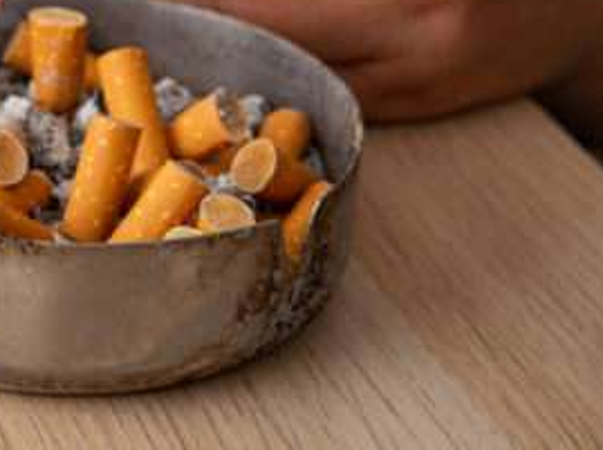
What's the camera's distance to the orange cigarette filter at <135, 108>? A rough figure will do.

The camera is 0.51 metres from the orange cigarette filter at <135, 108>.

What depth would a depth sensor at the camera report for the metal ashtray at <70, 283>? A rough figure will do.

About 0.46 metres from the camera.

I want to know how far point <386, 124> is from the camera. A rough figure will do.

It's about 0.58 metres away.

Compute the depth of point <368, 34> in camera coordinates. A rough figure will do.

Close to 0.57 metres.

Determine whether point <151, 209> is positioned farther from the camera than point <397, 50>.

No

